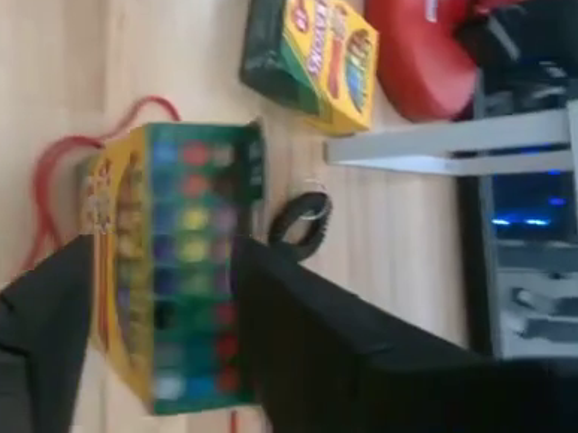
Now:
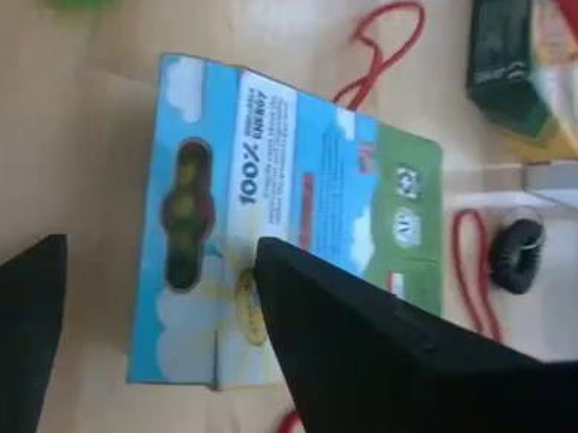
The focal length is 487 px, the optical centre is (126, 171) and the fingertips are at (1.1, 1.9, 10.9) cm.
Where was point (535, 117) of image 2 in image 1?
[305, 97]
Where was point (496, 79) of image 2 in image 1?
[258, 67]
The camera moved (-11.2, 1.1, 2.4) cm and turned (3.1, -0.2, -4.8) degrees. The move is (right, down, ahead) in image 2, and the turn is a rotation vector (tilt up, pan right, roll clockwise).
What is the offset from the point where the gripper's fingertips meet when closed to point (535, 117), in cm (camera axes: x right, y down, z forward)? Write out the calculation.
In image 1: (305, 97)
Lens distortion: small
Corrected for the turn = (305, 97) rotated by (-3.1, 0.2, 4.8) degrees = (310, 139)
Shift in x = 310 - 535 = -225 px
Pixels from centre = 310 - 126 = 184 px
Depth = (focal length * move right - pixels from centre * move ahead) / shift = (487 * (-11.2) - 184 * 2.4) / (-225) = (-5454.4 - 441.6) / (-225) = -5896 / (-225) = 26.2 cm
Right of the camera: about 22.3 cm
Down from the camera: about -2.9 cm
From the fingertips = (right, down, depth) - fingertips = (22.3, -2.9, 26.2) - (1.1, 1.9, 10.9) = (21.2, -4.8, 15.3) cm
Between the fingers? no
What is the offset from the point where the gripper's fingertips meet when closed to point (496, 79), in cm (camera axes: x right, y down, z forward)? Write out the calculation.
In image 1: (258, 67)
Lens distortion: small
Corrected for the turn = (258, 67) rotated by (-3.1, 0.2, 4.8) degrees = (266, 105)
Shift in x = 266 - 496 = -230 px
Pixels from centre = 266 - 126 = 140 px
Depth = (focal length * move right - pixels from centre * move ahead) / shift = (487 * (-11.2) - 140 * 2.4) / (-230) = (-5454.4 - 336) / (-230) = -5790.4 / (-230) = 25.2 cm
Right of the camera: about 19.4 cm
Down from the camera: about -4.8 cm
From the fingertips = (right, down, depth) - fingertips = (19.4, -4.8, 25.2) - (1.1, 1.9, 10.9) = (18.3, -6.7, 14.3) cm
Between the fingers? no
